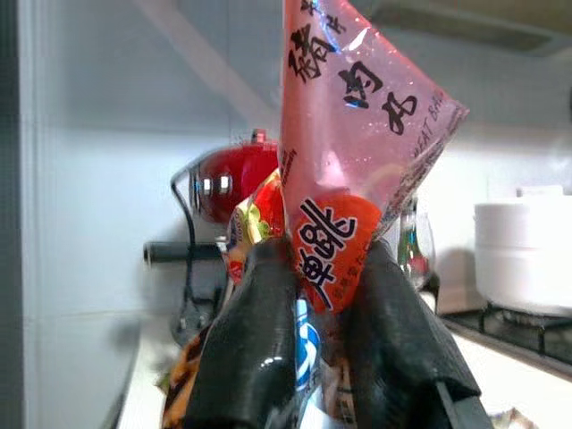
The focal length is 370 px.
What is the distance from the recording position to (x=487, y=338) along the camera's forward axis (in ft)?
1.715

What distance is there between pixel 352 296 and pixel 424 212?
0.697 metres

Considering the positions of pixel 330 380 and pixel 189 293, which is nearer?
pixel 330 380

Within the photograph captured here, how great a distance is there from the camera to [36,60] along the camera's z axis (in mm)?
490

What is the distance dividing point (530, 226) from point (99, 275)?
62.8 cm

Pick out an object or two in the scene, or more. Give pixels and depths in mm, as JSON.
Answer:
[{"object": "pink snack packet", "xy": [353, 169], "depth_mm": 64}]

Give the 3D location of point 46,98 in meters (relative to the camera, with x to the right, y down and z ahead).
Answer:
(-0.333, -0.160, 0.494)

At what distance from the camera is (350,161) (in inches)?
2.51

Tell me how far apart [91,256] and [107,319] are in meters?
0.094

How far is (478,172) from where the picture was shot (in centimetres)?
79.7

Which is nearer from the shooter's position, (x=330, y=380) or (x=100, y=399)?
(x=330, y=380)

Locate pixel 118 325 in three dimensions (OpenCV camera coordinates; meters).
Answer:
(-0.247, 0.160, 0.524)

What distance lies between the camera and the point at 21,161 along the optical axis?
480mm

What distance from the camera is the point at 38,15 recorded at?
49.1 cm

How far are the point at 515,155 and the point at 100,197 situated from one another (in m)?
0.865

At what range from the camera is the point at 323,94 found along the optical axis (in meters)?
0.062

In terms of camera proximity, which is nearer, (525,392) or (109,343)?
(525,392)

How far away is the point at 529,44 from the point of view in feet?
2.695
